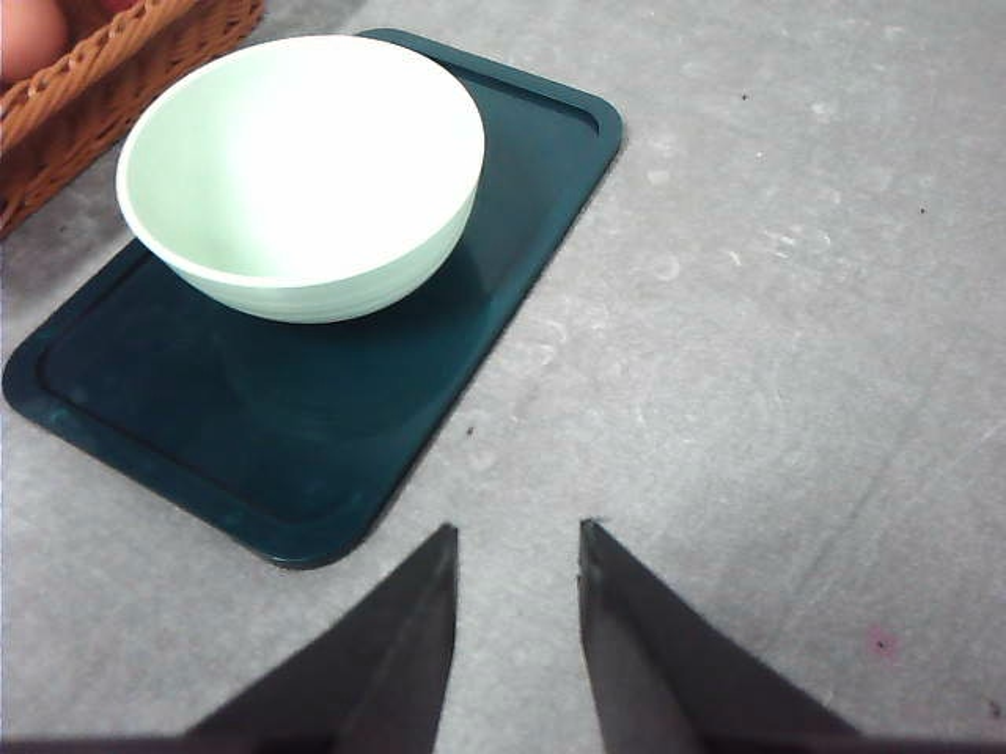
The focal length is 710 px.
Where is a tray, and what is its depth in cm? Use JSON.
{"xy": [277, 431], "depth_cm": 27.0}
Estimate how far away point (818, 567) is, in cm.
24.9
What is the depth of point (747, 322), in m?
0.301
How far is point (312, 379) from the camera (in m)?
0.282
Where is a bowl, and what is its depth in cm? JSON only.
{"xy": [299, 176], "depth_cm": 31.4}
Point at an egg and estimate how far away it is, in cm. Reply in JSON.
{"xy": [33, 24], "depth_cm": 33.7}
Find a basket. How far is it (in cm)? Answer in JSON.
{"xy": [65, 113], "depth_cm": 30.8}
